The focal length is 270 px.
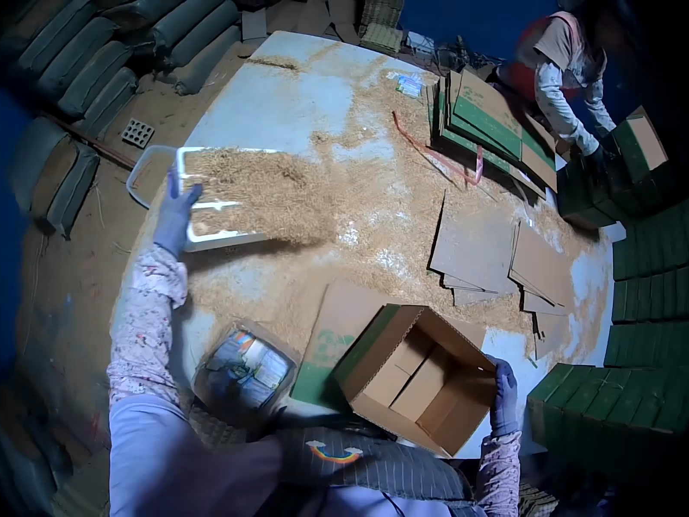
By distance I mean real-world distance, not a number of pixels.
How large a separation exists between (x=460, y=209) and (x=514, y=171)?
25.0 centimetres

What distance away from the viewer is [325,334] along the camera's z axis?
1.803 feet

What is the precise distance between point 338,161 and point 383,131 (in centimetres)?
16.9

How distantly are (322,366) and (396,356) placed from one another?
0.17m

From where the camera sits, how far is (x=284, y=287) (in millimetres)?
584

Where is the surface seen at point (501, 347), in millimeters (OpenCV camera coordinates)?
(461, 256, 639)

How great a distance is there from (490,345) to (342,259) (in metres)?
0.48

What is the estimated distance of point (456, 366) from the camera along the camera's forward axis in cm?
55.7

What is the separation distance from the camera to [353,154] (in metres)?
0.67

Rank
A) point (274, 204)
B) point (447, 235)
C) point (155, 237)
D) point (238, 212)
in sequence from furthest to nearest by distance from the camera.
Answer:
1. point (447, 235)
2. point (274, 204)
3. point (238, 212)
4. point (155, 237)

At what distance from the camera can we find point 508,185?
73.8 centimetres

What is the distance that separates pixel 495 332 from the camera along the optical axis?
639 mm

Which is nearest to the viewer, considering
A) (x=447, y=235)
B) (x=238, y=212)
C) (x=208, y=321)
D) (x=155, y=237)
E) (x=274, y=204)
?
(x=155, y=237)

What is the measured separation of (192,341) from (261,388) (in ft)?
0.70

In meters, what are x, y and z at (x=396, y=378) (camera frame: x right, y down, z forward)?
(0.122, 0.268, 0.545)

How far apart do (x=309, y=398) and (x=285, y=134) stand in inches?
25.95

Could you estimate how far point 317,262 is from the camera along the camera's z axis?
1.982ft

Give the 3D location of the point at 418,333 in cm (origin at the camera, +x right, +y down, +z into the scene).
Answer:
(16.5, 16.6, 55.6)

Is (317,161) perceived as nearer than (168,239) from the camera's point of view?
No

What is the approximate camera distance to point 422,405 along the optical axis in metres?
0.54

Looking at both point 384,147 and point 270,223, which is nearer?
point 270,223

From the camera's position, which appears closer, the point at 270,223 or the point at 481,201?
the point at 270,223

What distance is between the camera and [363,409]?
522mm
